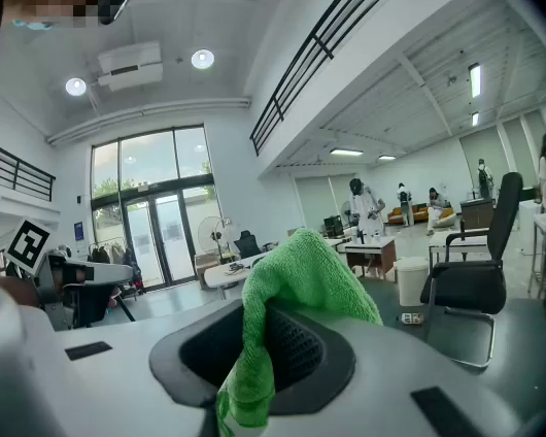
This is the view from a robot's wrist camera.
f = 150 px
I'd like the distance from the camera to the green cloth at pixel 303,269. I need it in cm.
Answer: The camera sees the green cloth at pixel 303,269 at a depth of 8.9cm.
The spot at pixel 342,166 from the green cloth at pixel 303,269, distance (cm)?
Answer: The estimated distance from the green cloth at pixel 303,269 to the spot at pixel 342,166 is 619.6cm.
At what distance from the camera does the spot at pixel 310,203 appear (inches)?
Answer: The estimated depth of the spot at pixel 310,203 from the camera is 192.4in.
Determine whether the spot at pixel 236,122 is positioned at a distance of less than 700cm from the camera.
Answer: Yep.
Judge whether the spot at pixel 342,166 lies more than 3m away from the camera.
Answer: Yep.
